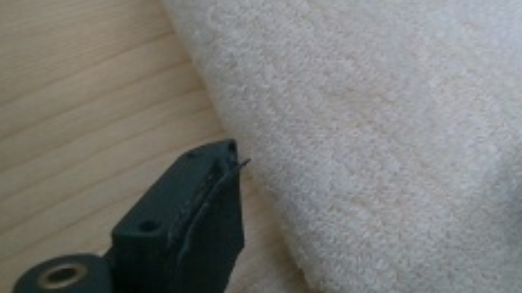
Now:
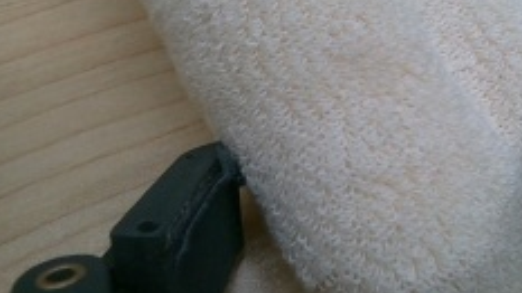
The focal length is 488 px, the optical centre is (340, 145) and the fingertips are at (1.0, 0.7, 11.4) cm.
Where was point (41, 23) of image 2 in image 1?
[107, 70]
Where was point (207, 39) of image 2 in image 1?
[234, 82]
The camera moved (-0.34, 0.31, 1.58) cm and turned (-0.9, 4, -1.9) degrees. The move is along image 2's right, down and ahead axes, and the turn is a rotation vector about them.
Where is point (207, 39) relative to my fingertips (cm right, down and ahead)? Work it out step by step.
Same point in image 1: (234, 82)
Lens distortion: small
With the camera's turn undone = (234, 82) rotated by (0.9, -4, 1.9) degrees = (200, 69)
Disparity in y = 69 − 39 = 30 px
Pixels from centre = 69 − 145 = -76 px
Depth = (focal length × move down − pixels from centre × move ahead) / disparity = (488 × 0.31 − (-76) × 1.58) / 30 = (151.28 − (-120.08)) / 30 = 271.36 / 30 = 9.0 cm
Right of the camera = (x − centre x) × depth / focal length = (207 − 340) × 9.0 / 488 = -2.5 cm
Down from the camera = (y − centre y) × depth / focal length = (39 − 145) × 9.0 / 488 = -2.0 cm
From the fingertips = (right, down, depth) − fingertips = (-2.5, -2.0, 9.0) − (1.0, 0.7, 11.4) = (-3.5, -2.7, -2.4) cm
Between the fingers? no
